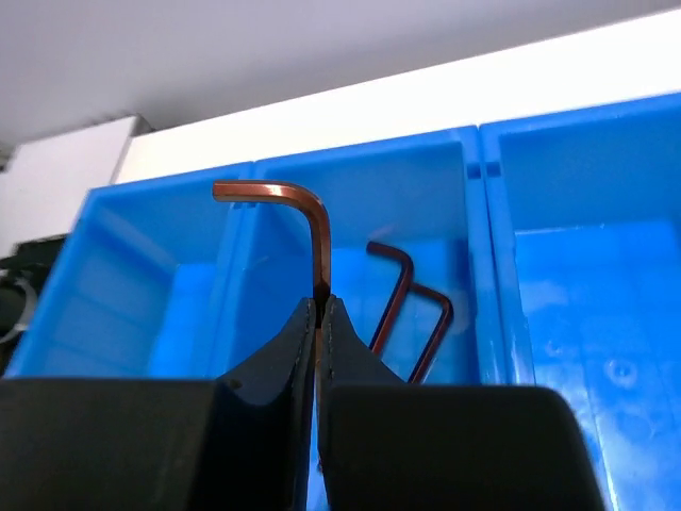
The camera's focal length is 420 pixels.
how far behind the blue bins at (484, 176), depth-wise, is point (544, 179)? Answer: Approximately 0.040 m.
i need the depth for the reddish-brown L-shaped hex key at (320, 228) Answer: Approximately 0.130 m.
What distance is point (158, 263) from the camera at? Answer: Approximately 0.392 m.
